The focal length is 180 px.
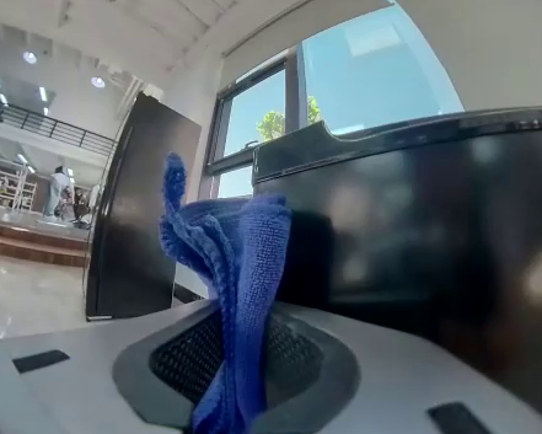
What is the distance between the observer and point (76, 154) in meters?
4.237

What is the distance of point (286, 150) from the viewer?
0.400 feet

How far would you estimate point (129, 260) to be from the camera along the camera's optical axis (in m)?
0.673

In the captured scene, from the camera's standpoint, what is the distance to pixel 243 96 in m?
1.558

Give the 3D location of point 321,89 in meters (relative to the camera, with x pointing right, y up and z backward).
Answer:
(0.357, 0.830, -1.072)

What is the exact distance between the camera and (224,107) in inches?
66.63

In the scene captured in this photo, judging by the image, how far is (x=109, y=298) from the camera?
0.589m

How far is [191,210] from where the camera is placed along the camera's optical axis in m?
0.097

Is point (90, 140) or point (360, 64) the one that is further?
point (90, 140)

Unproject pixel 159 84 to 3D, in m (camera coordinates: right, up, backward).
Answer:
(-1.682, 2.094, -2.161)

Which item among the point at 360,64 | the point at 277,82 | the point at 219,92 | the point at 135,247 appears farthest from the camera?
the point at 219,92

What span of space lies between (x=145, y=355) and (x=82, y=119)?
8.243 metres

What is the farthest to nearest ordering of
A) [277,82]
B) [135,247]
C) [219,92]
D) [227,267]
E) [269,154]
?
1. [219,92]
2. [277,82]
3. [135,247]
4. [269,154]
5. [227,267]

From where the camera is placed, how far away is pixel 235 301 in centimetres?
8.5

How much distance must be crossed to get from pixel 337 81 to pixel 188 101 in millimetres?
1369

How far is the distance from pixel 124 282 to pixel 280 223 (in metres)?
0.906

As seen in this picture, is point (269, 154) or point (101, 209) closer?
point (269, 154)

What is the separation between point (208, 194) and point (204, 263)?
5.356 feet

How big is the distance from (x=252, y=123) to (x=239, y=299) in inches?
61.64

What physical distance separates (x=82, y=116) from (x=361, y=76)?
26.447ft

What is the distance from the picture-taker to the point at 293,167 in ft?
0.387

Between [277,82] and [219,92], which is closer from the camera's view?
[277,82]

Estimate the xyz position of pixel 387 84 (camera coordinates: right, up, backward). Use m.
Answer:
(0.672, 0.709, -0.824)
